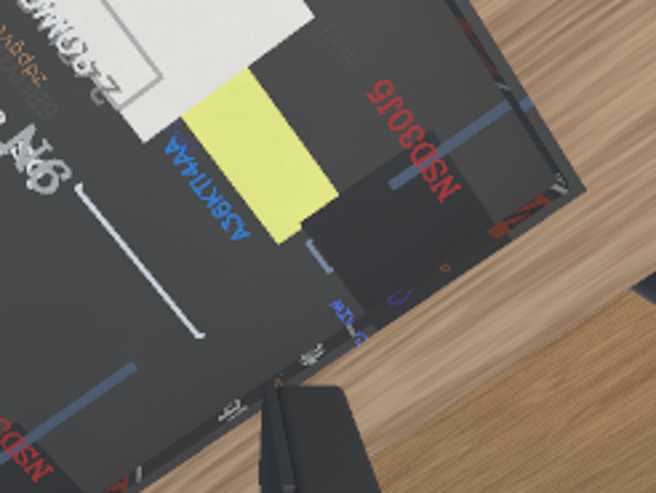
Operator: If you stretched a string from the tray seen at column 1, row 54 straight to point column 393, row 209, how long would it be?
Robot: About 13 centimeters.
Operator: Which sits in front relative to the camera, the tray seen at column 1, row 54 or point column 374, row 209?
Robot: The tray seen at column 1, row 54.
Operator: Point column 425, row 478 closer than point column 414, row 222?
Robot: No.
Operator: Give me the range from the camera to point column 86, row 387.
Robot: About 23 centimeters.
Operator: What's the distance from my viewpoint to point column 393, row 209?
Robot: About 23 centimeters.
